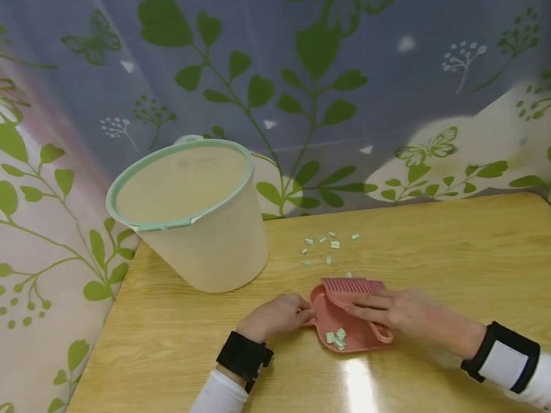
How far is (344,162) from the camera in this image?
615 millimetres

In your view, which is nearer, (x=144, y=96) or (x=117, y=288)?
(x=144, y=96)

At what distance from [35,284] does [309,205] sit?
0.565 m

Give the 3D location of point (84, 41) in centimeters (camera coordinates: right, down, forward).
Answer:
(-30.1, -29.0, 44.7)

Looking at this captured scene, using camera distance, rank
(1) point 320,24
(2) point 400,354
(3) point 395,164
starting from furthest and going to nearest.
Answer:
(3) point 395,164
(2) point 400,354
(1) point 320,24

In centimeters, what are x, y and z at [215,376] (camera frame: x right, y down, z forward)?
(-8.5, 26.8, 40.8)

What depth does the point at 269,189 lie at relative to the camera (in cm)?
68.8

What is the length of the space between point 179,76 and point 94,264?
0.461m

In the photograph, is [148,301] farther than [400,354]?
Yes

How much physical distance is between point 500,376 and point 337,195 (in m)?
0.449

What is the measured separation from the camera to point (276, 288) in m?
0.610

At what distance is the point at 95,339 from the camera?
1.905ft

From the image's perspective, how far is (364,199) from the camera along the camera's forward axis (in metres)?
0.707

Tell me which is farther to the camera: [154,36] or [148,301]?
[148,301]

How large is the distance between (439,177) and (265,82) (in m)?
0.443

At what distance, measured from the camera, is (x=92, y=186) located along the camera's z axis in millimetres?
634

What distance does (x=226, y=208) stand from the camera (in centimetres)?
43.7

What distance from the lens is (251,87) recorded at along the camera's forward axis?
501 millimetres

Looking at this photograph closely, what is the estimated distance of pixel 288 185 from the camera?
2.218 ft

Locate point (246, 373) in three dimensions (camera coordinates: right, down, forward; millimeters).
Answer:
(-40, 262, 405)

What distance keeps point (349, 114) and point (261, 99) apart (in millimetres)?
161

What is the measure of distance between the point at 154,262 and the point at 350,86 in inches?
24.84

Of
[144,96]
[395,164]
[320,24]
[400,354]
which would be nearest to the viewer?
[320,24]
